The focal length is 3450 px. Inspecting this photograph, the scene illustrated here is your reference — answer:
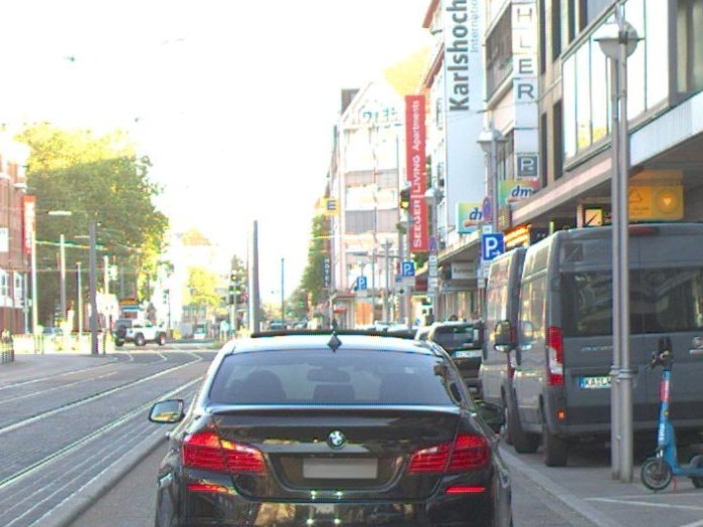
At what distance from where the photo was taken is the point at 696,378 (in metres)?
30.5

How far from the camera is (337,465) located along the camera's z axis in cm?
1666

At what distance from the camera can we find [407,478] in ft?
55.1

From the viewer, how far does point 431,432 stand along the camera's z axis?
55.4 ft

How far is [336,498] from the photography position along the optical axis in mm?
16708

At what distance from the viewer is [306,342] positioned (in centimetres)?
1865
